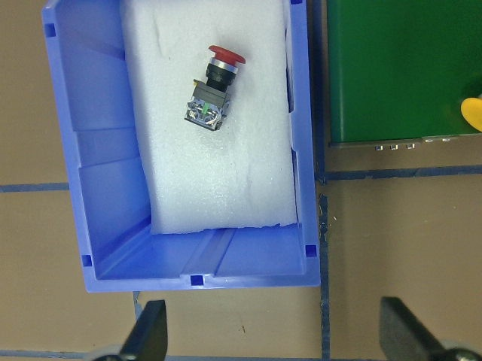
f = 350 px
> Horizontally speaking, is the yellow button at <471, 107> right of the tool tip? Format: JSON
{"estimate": true}
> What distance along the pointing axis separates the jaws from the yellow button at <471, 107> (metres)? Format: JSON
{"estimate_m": 0.148}
